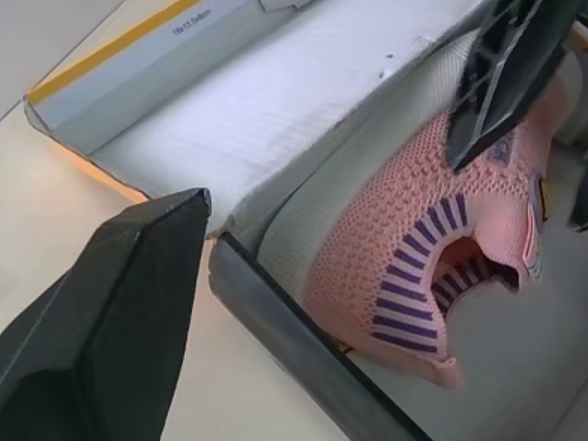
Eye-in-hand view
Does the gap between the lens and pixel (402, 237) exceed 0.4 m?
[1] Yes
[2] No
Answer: [2] No
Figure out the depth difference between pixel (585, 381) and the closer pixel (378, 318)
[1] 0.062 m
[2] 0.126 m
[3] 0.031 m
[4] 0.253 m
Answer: [3] 0.031 m
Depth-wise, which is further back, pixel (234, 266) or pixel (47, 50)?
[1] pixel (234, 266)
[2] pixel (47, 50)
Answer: [2] pixel (47, 50)
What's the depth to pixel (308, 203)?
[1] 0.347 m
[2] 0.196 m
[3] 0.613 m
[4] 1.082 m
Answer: [2] 0.196 m
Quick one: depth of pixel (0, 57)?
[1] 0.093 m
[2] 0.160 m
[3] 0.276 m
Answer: [3] 0.276 m
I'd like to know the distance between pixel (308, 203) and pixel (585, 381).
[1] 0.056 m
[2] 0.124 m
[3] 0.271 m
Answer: [2] 0.124 m
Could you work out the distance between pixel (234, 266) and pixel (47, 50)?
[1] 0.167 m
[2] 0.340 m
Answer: [1] 0.167 m
